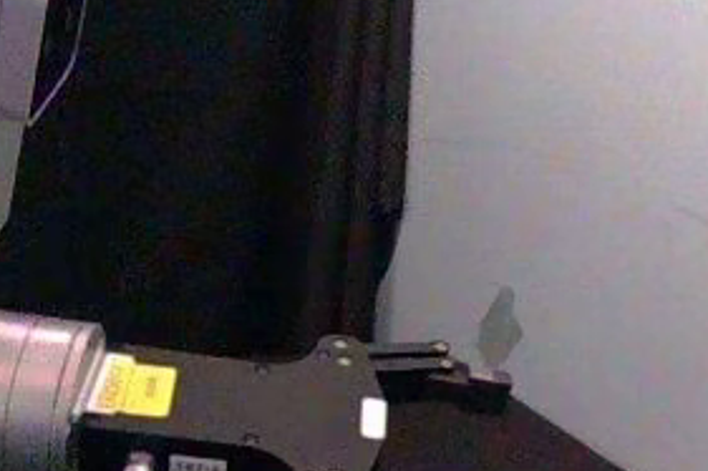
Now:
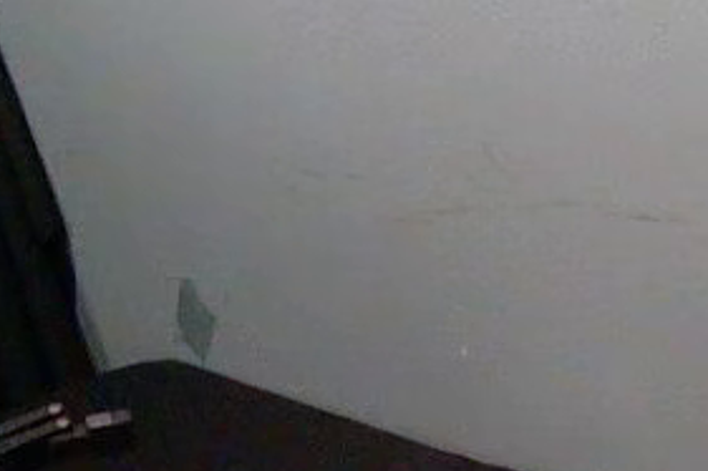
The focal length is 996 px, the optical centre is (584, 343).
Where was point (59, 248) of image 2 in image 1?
[389, 224]
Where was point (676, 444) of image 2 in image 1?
out of view
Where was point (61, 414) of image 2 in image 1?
[445, 354]
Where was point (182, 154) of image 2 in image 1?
[556, 167]
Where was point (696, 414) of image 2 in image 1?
out of view
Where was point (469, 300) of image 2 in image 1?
out of view
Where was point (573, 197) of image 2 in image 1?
out of view
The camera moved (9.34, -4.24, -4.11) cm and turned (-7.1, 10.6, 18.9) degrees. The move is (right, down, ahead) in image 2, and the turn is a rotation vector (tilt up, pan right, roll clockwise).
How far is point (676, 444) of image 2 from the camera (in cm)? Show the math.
Same point in image 1: out of view, so can't triangulate
Estimated depth ~ 53.1 cm
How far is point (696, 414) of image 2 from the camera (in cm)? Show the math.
Same point in image 1: out of view, so can't triangulate
Estimated depth ~ 51.4 cm
